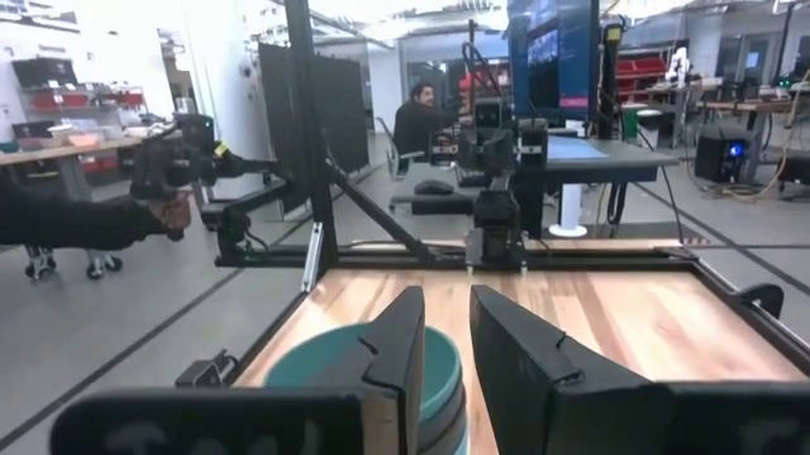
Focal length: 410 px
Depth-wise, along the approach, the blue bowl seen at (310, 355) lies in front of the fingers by 20 cm.
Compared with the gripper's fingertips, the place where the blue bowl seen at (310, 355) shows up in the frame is lower.
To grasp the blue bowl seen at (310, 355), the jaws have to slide left.
